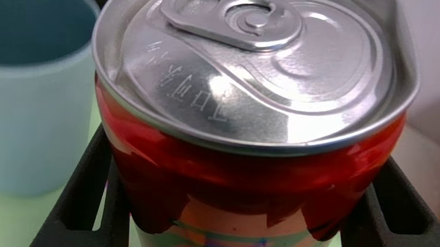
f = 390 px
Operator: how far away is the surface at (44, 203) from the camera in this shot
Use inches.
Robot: 8.6 inches.
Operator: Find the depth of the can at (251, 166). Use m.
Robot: 0.070 meters.
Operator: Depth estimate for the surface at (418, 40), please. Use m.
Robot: 0.339 meters.
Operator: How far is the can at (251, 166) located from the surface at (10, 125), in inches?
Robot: 5.1 inches.
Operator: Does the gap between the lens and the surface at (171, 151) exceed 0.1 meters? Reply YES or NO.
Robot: NO.
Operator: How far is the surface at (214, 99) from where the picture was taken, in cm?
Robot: 7.5 centimeters.
